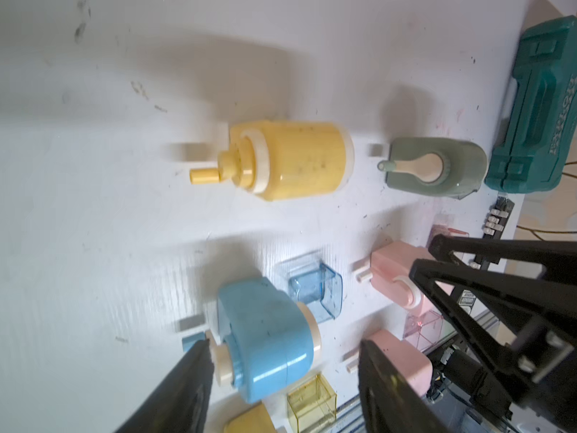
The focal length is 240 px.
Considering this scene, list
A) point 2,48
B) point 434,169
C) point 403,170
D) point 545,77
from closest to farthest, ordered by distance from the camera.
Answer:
point 2,48 → point 434,169 → point 403,170 → point 545,77

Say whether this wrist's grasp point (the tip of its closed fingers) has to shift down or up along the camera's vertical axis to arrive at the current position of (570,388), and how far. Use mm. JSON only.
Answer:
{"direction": "down", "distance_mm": 31}

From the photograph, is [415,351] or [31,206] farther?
[415,351]

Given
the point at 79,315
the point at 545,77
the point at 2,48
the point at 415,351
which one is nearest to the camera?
the point at 2,48

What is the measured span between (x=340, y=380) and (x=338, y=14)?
426mm

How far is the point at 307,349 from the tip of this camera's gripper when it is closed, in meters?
0.099

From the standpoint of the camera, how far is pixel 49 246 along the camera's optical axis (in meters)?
0.155

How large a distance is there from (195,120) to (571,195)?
32.38 inches

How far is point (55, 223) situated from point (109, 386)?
0.434 ft

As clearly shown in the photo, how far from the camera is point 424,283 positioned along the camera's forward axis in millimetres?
177

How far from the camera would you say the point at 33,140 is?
14.0 cm

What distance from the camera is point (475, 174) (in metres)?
0.244

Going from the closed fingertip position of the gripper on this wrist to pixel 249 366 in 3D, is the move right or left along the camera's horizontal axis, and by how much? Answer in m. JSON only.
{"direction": "left", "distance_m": 0.025}

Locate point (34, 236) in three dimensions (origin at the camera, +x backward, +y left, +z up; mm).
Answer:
(-150, 160, -12)

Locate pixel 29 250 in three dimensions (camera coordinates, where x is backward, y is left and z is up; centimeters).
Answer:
(-15.0, 16.4, -2.0)

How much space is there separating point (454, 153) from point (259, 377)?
0.249m

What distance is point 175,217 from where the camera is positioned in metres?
0.189

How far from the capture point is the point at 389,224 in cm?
33.1

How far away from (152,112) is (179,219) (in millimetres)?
74

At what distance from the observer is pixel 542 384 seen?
13.3cm

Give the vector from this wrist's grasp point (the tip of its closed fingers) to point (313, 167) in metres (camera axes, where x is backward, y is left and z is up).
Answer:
(-0.047, -0.016, 0.077)

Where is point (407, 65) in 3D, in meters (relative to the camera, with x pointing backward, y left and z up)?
(-0.276, -0.135, 0.160)

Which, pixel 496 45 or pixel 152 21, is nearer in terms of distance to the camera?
pixel 152 21

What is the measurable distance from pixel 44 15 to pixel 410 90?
0.322 meters

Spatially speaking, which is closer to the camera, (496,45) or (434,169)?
(434,169)

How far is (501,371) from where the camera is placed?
15.0 cm

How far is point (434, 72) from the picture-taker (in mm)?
302
